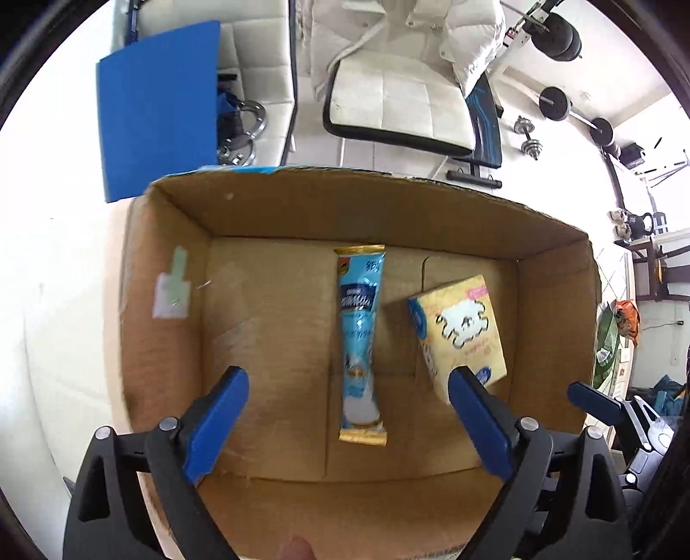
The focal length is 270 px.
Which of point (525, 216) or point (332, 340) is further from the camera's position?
point (332, 340)

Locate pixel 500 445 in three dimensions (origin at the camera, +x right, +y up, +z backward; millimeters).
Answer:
(48, -48, -62)

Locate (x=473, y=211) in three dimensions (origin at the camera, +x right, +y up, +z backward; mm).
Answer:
(84, 54, -156)

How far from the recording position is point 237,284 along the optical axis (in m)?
0.22

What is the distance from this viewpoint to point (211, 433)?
0.242 ft

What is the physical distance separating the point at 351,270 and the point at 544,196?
1560mm

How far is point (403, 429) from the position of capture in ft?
0.77

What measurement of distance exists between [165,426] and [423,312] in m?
0.18

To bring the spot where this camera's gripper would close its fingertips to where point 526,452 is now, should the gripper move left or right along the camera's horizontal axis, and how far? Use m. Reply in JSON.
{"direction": "right", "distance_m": 0.052}

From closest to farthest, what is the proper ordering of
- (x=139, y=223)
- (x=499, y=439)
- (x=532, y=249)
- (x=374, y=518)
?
(x=499, y=439) → (x=139, y=223) → (x=374, y=518) → (x=532, y=249)

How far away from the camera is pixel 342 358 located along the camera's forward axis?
0.23 meters

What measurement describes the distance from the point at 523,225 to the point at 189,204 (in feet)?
0.80

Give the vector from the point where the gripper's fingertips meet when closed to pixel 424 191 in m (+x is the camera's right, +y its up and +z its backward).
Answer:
(0.045, 0.094, -0.009)

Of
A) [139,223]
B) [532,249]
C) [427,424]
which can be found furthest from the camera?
[427,424]

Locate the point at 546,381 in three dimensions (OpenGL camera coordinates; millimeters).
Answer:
(196, -88, -196)

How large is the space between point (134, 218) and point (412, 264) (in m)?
0.23

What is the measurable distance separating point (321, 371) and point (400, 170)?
1.05m

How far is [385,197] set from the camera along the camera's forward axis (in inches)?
5.96

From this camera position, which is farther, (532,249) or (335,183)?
(532,249)

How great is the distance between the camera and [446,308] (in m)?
0.19

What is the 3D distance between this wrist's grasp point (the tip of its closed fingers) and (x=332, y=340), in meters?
0.10

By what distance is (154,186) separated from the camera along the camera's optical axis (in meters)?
0.12

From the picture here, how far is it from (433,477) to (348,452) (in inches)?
4.08

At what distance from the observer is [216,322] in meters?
0.22

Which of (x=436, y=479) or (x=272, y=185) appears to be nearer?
(x=272, y=185)

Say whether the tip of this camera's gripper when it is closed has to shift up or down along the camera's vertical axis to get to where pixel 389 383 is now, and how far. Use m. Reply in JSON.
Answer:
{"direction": "down", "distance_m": 0.051}

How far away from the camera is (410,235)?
213mm
